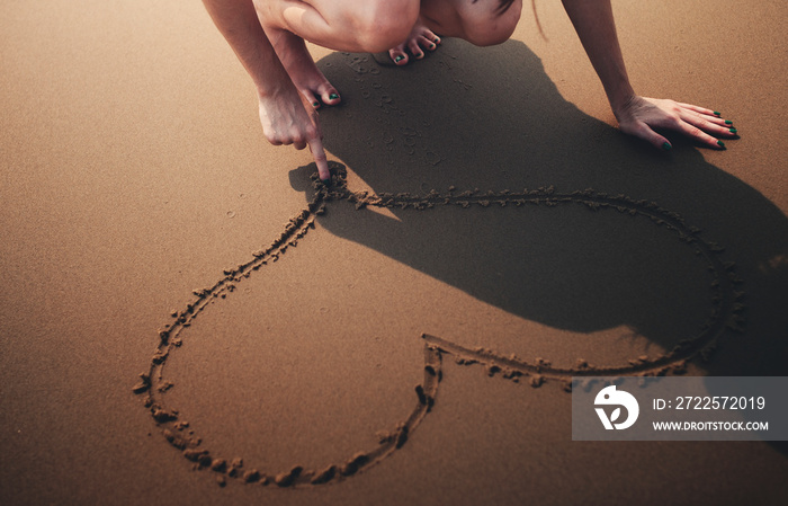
Prompt: So how long's the heart drawn in sand? I need it in centimeters. Round it. Don't use digits.
Response: seventy-two centimetres

Prompt: Looking at this photo, what's the depth of the heart drawn in sand? I need it in centimeters. Round it. Don't use digits.
Response: sixty-eight centimetres

